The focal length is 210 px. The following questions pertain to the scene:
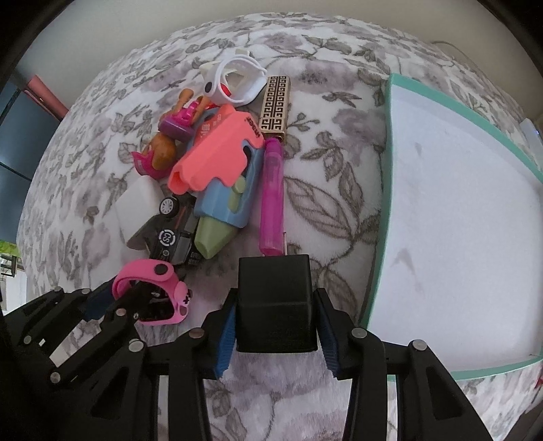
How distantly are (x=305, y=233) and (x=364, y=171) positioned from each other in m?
0.067

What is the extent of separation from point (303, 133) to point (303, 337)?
14.7 cm

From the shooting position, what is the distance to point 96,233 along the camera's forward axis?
0.163 meters

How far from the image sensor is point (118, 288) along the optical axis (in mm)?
105

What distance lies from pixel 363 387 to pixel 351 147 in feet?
0.512

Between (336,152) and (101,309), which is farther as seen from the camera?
(336,152)

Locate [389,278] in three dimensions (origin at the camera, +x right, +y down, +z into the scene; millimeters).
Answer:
(74, 25, 120)

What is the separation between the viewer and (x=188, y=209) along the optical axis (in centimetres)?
11.8

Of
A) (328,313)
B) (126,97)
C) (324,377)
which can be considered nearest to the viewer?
(328,313)

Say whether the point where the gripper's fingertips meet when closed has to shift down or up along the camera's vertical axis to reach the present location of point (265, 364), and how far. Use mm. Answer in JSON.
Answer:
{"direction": "down", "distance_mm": 46}

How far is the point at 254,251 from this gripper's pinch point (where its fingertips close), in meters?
0.033

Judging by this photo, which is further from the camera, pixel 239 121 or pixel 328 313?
pixel 239 121

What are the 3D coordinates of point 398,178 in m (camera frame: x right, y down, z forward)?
(0.092, -0.045, 0.132)

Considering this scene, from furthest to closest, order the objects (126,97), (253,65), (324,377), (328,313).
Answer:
(126,97) → (253,65) → (324,377) → (328,313)

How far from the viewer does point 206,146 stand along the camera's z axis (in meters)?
0.101

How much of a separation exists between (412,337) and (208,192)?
0.160 meters

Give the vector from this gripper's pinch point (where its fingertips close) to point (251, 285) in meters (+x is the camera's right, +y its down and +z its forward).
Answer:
(-0.013, -0.012, -0.021)

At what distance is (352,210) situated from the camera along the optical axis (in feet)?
0.443

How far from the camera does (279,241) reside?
0.120 m

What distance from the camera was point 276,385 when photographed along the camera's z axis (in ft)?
0.379

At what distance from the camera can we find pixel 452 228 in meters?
0.117

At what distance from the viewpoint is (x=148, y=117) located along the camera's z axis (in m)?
0.191

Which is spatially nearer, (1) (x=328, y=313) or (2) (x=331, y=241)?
(1) (x=328, y=313)

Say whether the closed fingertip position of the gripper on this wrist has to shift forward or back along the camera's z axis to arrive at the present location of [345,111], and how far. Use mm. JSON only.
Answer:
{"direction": "forward", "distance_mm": 24}

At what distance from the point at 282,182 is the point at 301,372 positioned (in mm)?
126

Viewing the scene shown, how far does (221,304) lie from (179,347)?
6.7cm

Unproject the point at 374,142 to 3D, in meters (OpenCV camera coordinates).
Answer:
(0.081, -0.079, 0.144)
